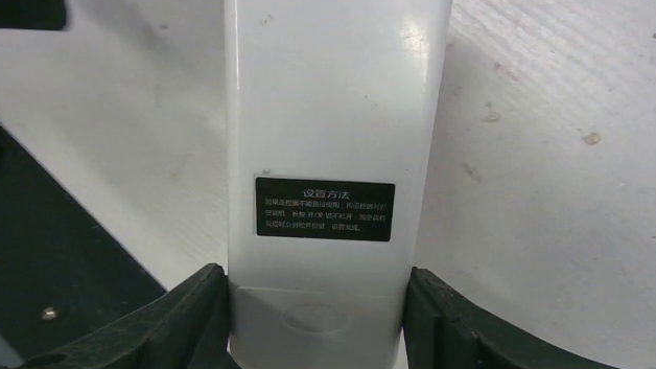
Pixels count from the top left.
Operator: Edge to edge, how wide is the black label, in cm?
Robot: 1.6 cm
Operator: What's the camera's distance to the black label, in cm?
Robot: 12.2 cm
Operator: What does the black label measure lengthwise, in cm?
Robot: 3.6 cm
